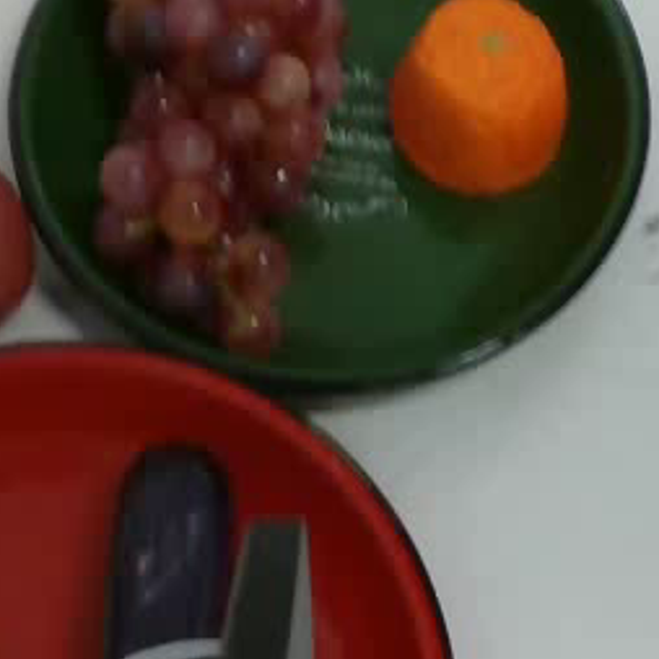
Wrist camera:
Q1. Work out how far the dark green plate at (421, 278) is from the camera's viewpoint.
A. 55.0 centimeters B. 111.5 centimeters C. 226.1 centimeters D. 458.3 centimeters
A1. A.

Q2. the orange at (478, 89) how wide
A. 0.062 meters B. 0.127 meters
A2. A.

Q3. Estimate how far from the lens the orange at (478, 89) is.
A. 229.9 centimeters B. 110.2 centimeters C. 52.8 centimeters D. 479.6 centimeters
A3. C.

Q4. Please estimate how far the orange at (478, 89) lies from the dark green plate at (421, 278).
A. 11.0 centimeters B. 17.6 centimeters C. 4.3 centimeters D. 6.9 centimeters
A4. D.

